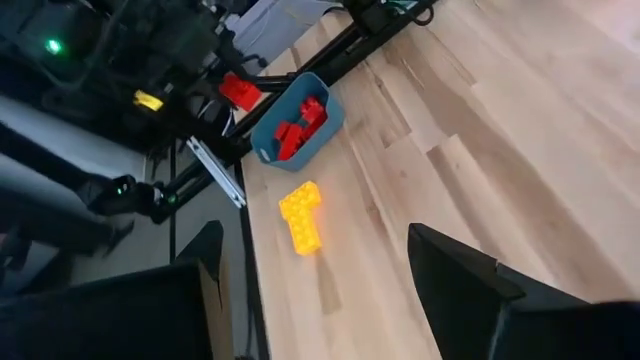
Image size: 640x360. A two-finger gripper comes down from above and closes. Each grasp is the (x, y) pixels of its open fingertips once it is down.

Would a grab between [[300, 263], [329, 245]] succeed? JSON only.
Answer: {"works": false, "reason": "slips"}

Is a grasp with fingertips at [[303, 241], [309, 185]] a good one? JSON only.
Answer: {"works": false, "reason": "finger_hits_object"}

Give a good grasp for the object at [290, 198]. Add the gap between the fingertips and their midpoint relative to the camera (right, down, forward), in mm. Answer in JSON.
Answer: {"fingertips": [[287, 230], [327, 193]], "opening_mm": 88, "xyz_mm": [-29, 47, 498]}

